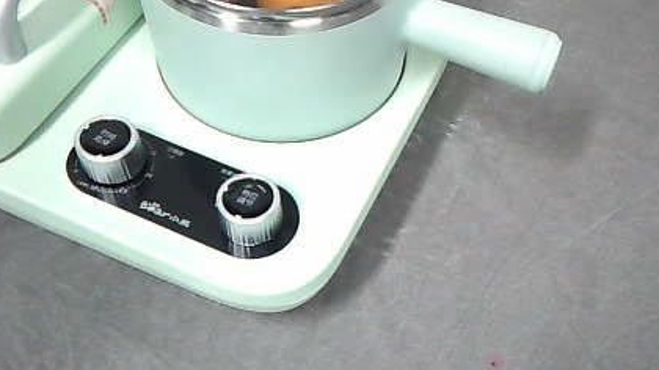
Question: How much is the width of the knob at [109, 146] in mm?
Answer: Around 32 millimetres across.

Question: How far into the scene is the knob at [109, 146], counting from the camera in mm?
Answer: Its depth is about 370 millimetres.

